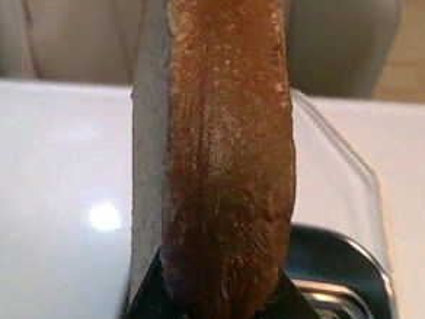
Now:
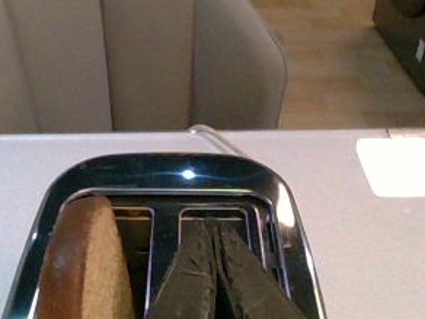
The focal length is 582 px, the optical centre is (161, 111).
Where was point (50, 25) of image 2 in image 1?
out of view
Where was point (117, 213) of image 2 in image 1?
hidden
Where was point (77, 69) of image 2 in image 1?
hidden
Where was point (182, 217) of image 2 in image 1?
hidden
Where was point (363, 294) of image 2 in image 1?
out of view
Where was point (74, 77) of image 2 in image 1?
hidden
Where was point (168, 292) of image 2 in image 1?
on the gripper
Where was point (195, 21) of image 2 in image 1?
out of view
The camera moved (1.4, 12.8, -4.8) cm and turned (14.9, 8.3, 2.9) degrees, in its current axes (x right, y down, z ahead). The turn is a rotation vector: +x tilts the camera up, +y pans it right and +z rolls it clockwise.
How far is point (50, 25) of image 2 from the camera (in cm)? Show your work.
Match in image 1: out of view, so can't triangulate
Depth ≈ 85.2 cm
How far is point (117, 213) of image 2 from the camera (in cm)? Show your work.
Match in image 1: hidden, so can't triangulate
Depth ≈ 33.4 cm
